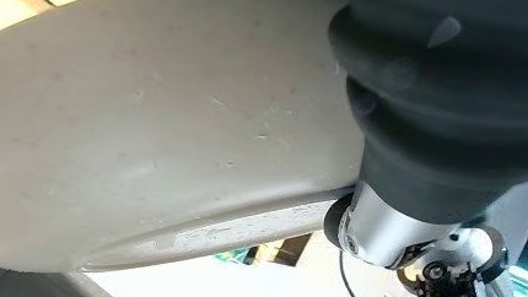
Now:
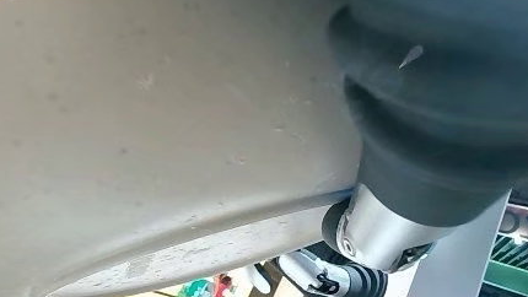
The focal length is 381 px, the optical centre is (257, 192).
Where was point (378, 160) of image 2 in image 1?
on the gripper
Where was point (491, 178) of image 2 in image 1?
on the gripper
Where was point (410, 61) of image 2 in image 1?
on the gripper
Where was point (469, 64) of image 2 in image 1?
on the gripper
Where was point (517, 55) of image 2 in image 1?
on the gripper
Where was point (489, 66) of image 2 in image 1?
on the gripper
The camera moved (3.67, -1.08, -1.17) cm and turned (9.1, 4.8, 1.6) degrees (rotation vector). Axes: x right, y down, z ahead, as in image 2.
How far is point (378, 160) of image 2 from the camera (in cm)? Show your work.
In image 1: it moves with the camera, so can't triangulate
Depth ≈ 8.7 cm
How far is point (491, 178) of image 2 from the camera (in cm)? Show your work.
In image 1: it moves with the camera, so can't triangulate
Depth ≈ 6.3 cm
